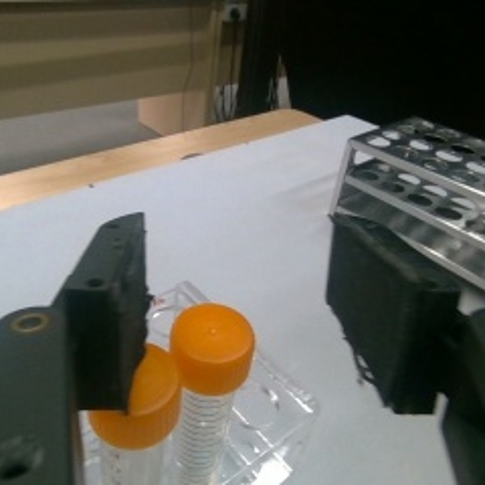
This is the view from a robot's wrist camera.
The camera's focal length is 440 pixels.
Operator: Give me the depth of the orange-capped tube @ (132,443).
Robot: ~9.3 centimetres
